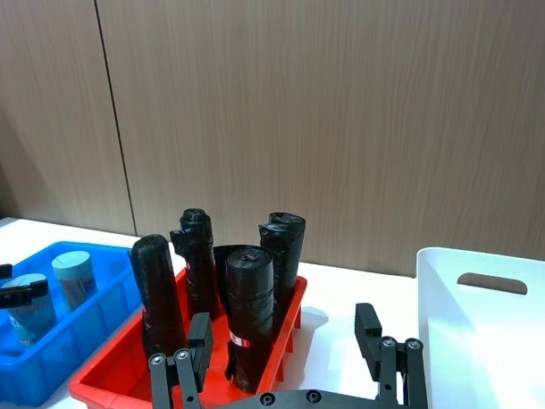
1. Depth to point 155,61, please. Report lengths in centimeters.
Around 61 cm.
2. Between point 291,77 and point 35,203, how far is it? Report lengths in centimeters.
Approximately 68 cm.
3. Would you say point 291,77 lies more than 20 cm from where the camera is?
Yes
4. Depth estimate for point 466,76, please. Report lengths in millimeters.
About 467 mm from the camera.
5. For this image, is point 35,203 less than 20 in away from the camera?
No
